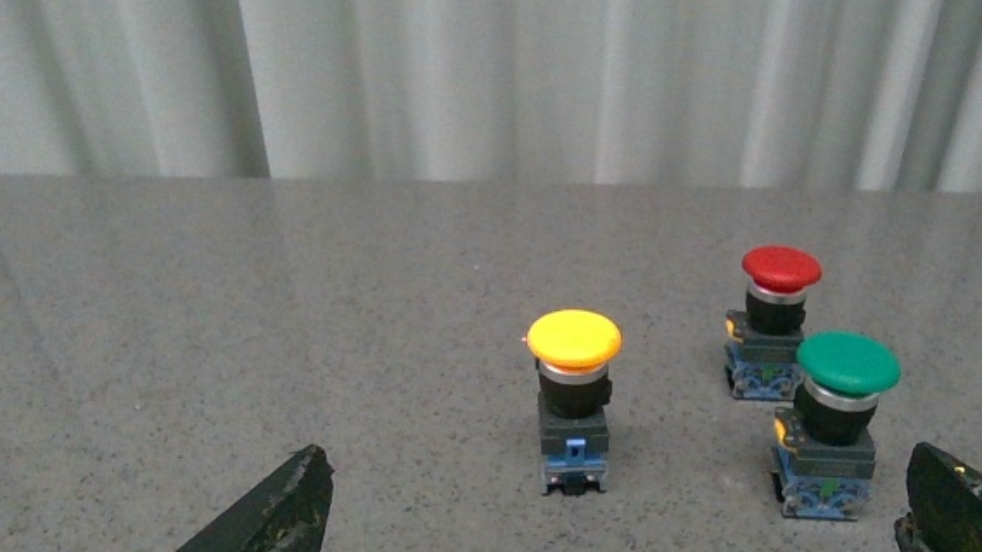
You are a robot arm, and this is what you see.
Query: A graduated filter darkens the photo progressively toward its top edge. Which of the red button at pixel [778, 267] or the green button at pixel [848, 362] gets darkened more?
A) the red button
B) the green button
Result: A
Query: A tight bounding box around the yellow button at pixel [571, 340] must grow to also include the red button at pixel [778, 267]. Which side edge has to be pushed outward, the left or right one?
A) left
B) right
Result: B
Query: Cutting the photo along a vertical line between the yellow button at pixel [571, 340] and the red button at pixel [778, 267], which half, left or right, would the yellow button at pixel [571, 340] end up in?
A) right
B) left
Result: B
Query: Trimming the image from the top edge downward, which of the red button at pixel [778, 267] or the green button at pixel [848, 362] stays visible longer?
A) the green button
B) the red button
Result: A
